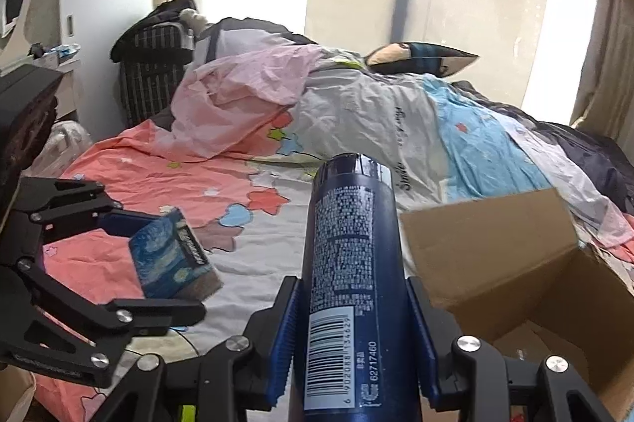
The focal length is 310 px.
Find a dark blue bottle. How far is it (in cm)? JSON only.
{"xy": [354, 398], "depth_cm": 7.0}
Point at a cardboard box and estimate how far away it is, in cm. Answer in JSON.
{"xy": [506, 263], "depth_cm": 24.5}
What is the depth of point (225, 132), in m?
0.639
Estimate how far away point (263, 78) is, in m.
0.637
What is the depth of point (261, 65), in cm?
63.7
